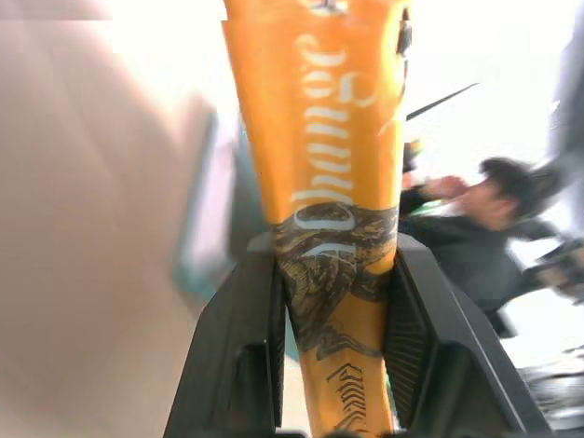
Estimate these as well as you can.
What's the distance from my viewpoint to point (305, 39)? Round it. Roughly 6 cm from the viewpoint.
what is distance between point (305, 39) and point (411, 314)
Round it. roughly 5 cm
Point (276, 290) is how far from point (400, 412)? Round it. I'd say 3 cm.
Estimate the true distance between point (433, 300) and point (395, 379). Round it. 2 cm
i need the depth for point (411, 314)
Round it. Close to 6 cm.
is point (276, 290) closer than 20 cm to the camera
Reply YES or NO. YES.
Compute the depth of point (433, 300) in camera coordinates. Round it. 6 cm, roughly.
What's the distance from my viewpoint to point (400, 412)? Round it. Roughly 7 cm.
